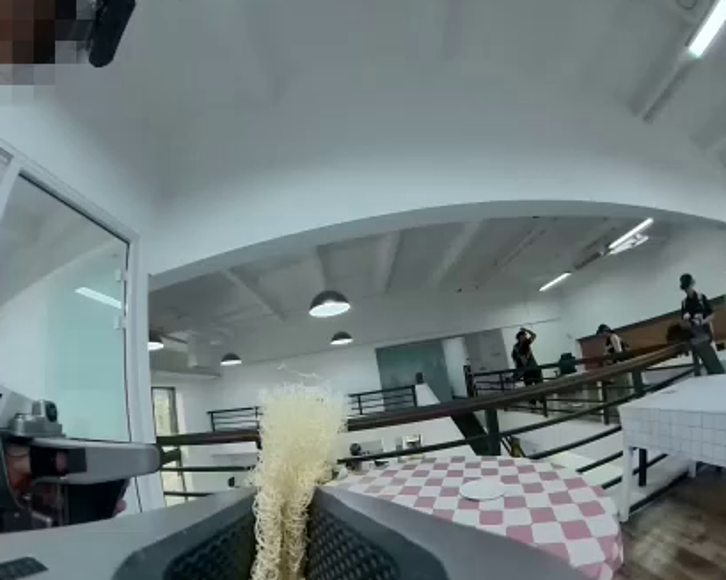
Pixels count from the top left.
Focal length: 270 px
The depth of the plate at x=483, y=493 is 0.69 metres.
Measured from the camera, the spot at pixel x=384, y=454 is 1.32 metres away.
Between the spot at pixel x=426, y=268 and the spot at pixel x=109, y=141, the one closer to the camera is the spot at pixel x=109, y=141.
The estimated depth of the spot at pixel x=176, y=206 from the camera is 1.81 metres.
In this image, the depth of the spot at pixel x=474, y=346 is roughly 6.92 metres.
